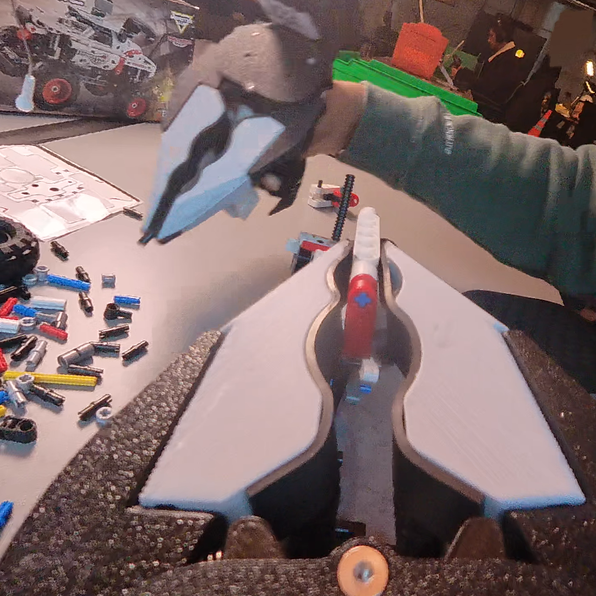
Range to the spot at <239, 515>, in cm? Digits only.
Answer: 6.6
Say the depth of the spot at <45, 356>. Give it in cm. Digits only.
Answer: 27.1
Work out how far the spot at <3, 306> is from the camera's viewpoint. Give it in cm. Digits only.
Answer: 29.3
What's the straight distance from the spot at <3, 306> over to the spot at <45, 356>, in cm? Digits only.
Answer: 4.7
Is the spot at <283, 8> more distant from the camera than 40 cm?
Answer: no
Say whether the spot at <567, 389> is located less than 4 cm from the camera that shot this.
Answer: no
